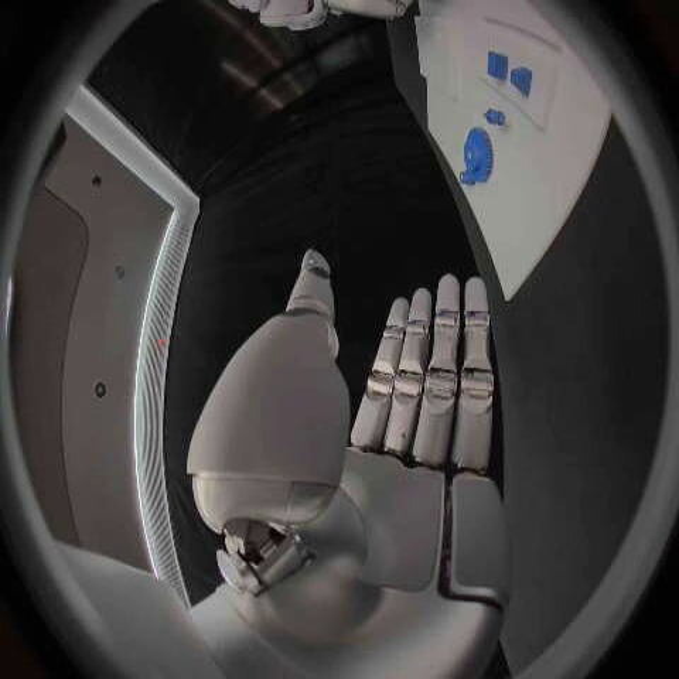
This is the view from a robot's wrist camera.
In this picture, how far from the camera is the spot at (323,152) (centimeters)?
100.6 cm
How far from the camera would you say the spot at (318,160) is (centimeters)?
99.6 cm
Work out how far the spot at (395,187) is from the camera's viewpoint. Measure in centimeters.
79.9 cm
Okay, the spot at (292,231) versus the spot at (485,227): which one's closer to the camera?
the spot at (485,227)
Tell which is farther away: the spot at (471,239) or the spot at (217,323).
the spot at (217,323)
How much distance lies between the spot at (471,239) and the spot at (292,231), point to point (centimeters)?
87.5 cm
